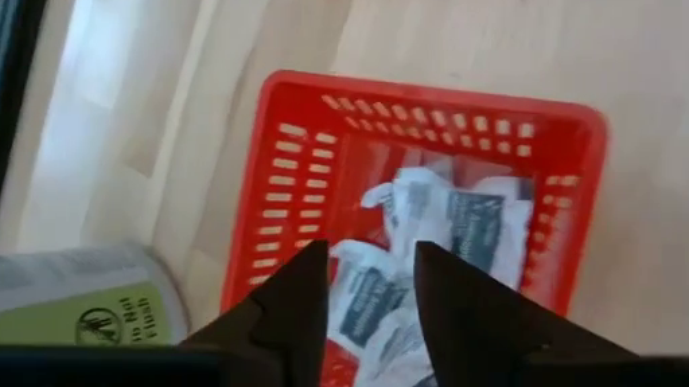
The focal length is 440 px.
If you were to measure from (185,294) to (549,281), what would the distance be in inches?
7.75

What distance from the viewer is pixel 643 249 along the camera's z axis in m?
0.18

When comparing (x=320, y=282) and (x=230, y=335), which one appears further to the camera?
(x=320, y=282)

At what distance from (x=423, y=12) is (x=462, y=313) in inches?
6.81

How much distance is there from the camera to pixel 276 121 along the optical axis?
179 mm

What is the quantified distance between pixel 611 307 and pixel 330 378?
0.421ft

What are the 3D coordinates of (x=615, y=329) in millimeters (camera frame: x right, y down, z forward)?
(108, 55, 180)

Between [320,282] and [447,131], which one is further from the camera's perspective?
[447,131]

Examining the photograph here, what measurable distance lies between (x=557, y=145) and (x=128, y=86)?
0.26 m

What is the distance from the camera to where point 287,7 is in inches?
9.36

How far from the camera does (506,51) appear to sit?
199 mm

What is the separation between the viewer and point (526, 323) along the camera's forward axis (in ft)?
0.23

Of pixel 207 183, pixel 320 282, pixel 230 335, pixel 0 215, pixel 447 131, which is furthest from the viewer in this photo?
pixel 0 215

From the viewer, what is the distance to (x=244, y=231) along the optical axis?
0.577 feet

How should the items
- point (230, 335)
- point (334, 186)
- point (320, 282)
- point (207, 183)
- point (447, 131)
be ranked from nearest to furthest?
point (230, 335) → point (320, 282) → point (447, 131) → point (334, 186) → point (207, 183)

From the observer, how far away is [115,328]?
0.695 ft

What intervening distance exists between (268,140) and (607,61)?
0.14m

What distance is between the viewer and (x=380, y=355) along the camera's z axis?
19.6 centimetres

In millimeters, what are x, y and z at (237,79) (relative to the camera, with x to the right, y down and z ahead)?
(-62, -66, 248)

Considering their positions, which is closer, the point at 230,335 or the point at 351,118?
the point at 230,335

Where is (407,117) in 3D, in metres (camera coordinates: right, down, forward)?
(0.024, -0.030, 0.173)

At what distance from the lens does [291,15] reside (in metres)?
0.24
